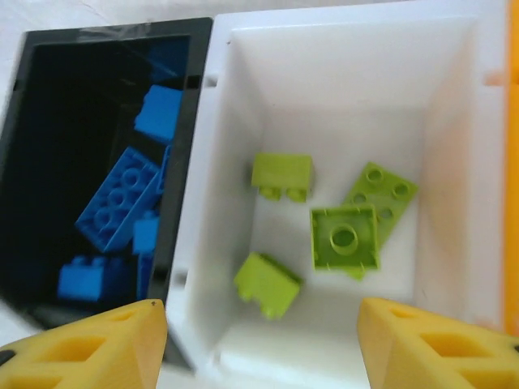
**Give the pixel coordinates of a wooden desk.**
I can't see the wooden desk here.

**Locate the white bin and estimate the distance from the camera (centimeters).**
(242,80), 16.6 centimeters

